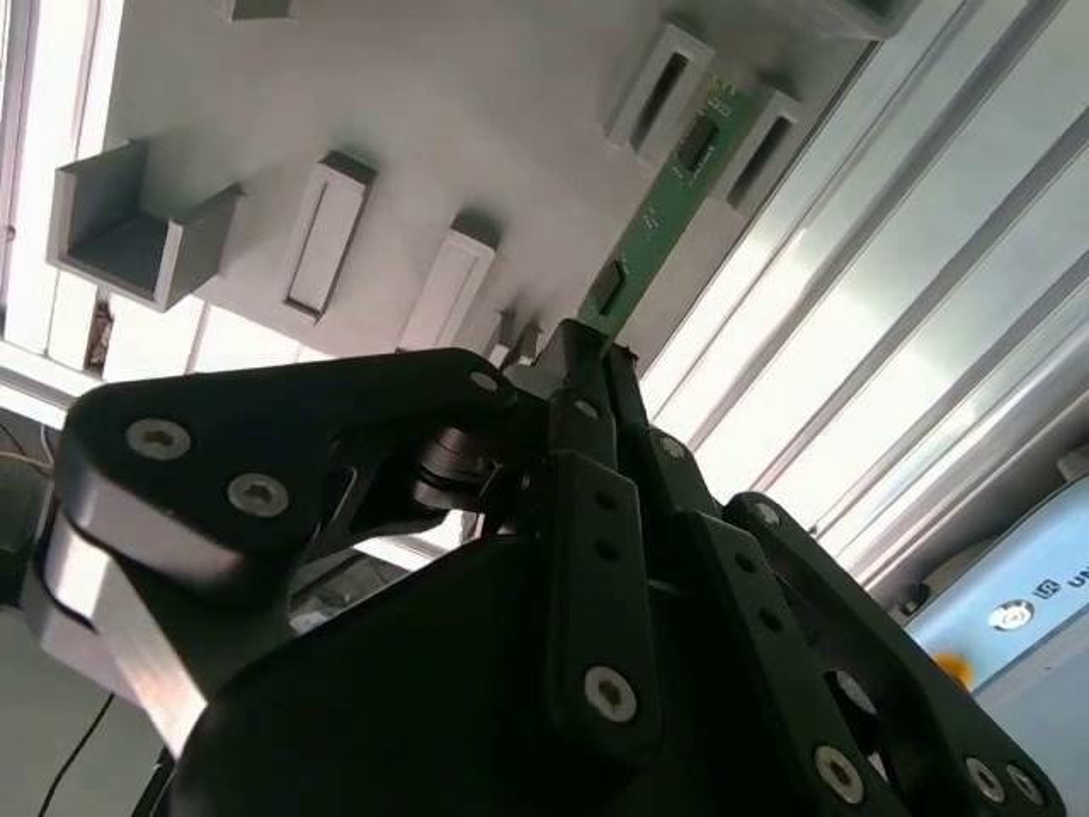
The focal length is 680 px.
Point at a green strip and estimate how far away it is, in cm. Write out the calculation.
Position in the image: (708, 143)
Endpoints: (597, 330), (738, 92)
Size in pixels = √((738 − 597)² + (330 − 92)²) = 277 px
Physical size ≈ 6.3 cm
Depth = focal length × physical size ÷ size in pixels = 680 × 6.3 ÷ 277 = 15.5 cm
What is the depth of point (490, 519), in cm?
11.5
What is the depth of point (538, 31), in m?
0.205
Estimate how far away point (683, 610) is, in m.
0.092
